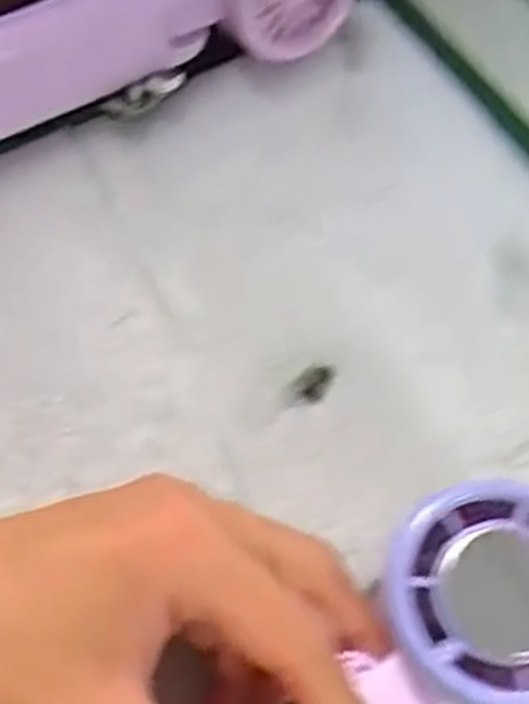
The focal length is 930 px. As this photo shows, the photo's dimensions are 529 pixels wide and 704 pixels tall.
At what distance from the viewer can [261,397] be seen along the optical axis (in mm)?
310

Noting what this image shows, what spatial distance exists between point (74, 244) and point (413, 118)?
136mm

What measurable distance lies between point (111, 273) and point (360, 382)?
0.095 metres

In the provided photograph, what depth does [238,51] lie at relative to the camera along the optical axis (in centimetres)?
37.0

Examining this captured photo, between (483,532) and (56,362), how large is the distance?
14.7cm

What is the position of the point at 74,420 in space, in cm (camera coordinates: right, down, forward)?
(-6.2, 2.2, 29.8)

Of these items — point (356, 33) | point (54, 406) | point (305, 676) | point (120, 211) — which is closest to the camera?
point (305, 676)

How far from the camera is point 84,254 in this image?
1.071 ft

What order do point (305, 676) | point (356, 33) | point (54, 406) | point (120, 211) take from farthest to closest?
point (356, 33) > point (120, 211) > point (54, 406) > point (305, 676)

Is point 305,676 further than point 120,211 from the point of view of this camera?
No

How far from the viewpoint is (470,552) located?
0.236 metres

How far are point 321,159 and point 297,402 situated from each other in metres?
0.096

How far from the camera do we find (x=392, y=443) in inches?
12.05

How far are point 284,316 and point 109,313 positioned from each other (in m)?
0.060

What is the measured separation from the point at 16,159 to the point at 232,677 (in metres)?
0.202

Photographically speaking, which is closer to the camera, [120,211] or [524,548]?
[524,548]

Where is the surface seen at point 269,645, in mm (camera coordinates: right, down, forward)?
(1, 68, 219)

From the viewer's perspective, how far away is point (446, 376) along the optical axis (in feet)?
1.040

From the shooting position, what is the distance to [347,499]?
0.297 meters

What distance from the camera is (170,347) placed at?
313 millimetres

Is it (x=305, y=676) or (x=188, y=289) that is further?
(x=188, y=289)

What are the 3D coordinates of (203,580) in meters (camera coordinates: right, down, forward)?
(-0.014, 0.053, 0.217)

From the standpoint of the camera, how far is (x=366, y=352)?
31.9 centimetres
